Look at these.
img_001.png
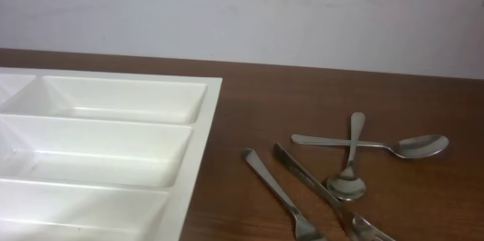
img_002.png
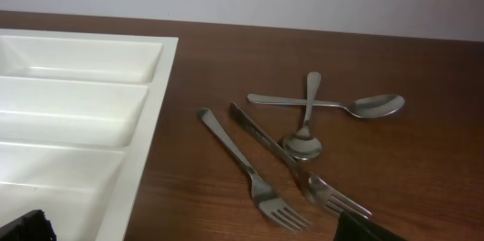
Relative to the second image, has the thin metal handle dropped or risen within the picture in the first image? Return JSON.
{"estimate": "dropped"}
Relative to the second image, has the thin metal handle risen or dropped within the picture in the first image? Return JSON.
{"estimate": "dropped"}
